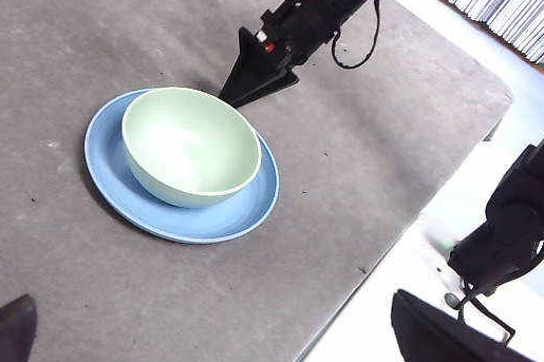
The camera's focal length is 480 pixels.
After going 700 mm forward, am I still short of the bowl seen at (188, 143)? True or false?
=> False.
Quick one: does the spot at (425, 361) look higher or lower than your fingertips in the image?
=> Lower.
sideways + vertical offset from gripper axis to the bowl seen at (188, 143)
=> Left by 0.031 m, then down by 0.063 m.
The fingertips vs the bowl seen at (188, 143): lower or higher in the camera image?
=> Lower.
